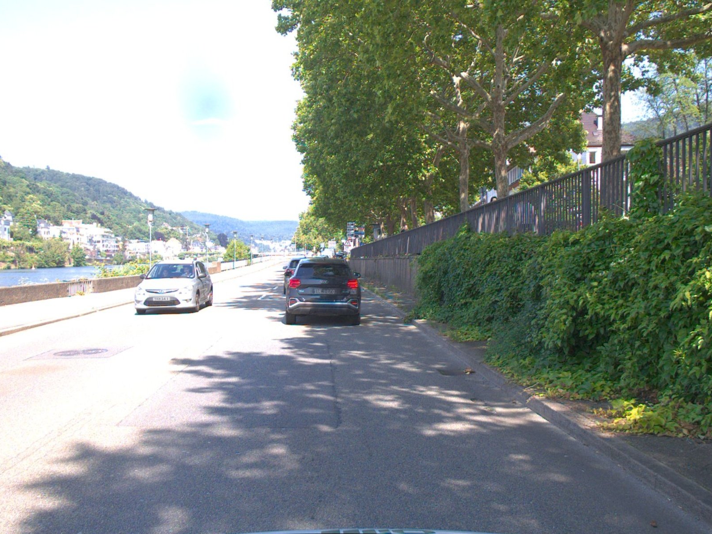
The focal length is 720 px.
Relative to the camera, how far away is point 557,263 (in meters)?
8.97

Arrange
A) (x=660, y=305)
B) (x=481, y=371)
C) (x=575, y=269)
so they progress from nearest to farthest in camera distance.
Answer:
(x=660, y=305) < (x=575, y=269) < (x=481, y=371)

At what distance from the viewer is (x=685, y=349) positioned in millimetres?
6499

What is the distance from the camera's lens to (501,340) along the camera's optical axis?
10.2m

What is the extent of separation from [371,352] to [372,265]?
115 ft

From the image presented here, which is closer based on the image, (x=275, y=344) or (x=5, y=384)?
(x=5, y=384)

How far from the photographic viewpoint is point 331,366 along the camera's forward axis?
10.5 m

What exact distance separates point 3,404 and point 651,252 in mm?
6766

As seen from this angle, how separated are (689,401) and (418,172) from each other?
33106 millimetres

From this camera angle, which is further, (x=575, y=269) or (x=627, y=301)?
(x=575, y=269)

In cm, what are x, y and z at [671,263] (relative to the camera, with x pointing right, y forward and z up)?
(288, 661, 3)

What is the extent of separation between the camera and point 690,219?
21.2 feet

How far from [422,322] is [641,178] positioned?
9.04 meters

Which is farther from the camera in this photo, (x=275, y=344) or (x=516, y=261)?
(x=275, y=344)

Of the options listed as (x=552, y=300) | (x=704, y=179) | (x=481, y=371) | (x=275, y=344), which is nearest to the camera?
(x=704, y=179)

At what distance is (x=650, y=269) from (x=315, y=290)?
33.1 ft

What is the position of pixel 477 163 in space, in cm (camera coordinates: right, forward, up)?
(861, 5116, 696)

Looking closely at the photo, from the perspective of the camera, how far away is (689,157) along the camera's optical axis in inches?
288

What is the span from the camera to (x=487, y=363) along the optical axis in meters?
10.1

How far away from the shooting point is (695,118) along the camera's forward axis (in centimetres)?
6824

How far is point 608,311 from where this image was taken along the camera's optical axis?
7.49 meters

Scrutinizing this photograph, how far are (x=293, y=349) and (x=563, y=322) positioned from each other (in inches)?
221

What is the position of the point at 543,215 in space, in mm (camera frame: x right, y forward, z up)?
(3093, 11938, 819)
